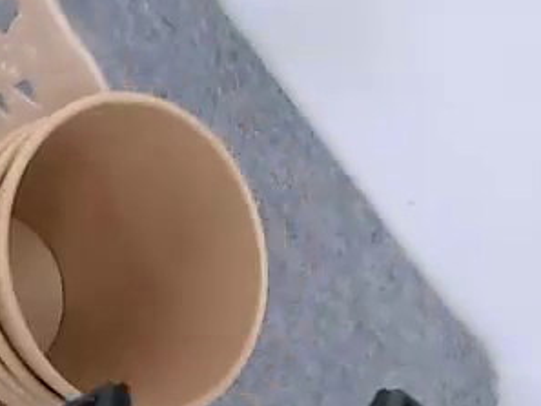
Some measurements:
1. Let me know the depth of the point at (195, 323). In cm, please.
22.0 cm
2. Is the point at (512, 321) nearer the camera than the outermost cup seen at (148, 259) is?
nope
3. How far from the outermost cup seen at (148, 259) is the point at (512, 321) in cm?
45.5 cm
